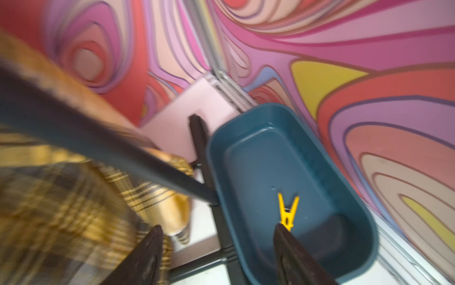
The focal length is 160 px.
Left or right of the claw is the yellow clothespin at (x=288, y=216)?
Right.
Relative to the gripper, how far over to the left or right is the blue bin at (x=267, y=156), in mm? Roughly is fine.
92 mm right.
